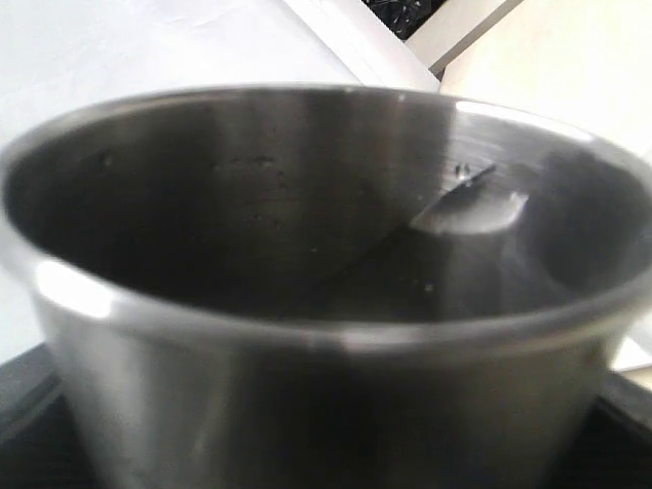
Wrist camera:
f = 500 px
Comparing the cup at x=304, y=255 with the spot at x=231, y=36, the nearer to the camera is the cup at x=304, y=255.
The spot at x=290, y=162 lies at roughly 13.8cm from the camera.
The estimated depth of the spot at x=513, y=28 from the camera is 79.7cm.
